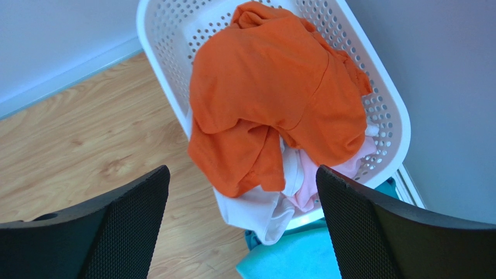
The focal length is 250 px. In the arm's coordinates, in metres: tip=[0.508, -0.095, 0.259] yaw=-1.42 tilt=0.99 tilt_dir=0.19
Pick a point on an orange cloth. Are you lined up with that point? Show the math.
Orange cloth: at (276, 85)
Going straight down, the gripper lands at: (251, 166)
Offset right in the picture ≈ 0.027 m
Offset up in the picture ≈ 0.086 m
Picture right, in the arm's axes = (cos(yaw), sin(yaw)) = (cos(-1.42), sin(-1.42)) = (0.150, -0.989)
Picture up, in the arm's axes = (-sin(yaw), cos(yaw)) = (0.989, 0.150)
Move = offset right · picture right + offset up · picture up = 0.027 · (0.150, -0.989) + 0.086 · (0.989, 0.150) = (0.089, -0.014) m
Goal = tip + move = (0.508, -0.095) + (0.089, -0.014) = (0.597, -0.109) m
Length of the move = √(0.089² + (-0.014)²) = 0.090 m
Lined up (within 0.02 m)? 0.090 ≥ 0.02, so no
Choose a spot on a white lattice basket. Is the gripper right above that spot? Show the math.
White lattice basket: at (178, 23)
Going straight down, the gripper lands at: (251, 166)
Offset right in the picture ≈ -0.113 m
Offset up in the picture ≈ 0.215 m
Picture right, in the arm's axes = (cos(yaw), sin(yaw)) = (cos(-1.42), sin(-1.42)) = (0.150, -0.989)
Picture up, in the arm's axes = (-sin(yaw), cos(yaw)) = (0.989, 0.150)
Move = offset right · picture right + offset up · picture up = -0.113 · (0.150, -0.989) + 0.215 · (0.989, 0.150) = (0.196, 0.144) m
Goal = tip + move = (0.508, -0.095) + (0.196, 0.144) = (0.704, 0.049) m
Length of the move = √(0.196² + 0.144²) = 0.243 m
Lined up (within 0.02 m)? 0.243 ≥ 0.02, so no
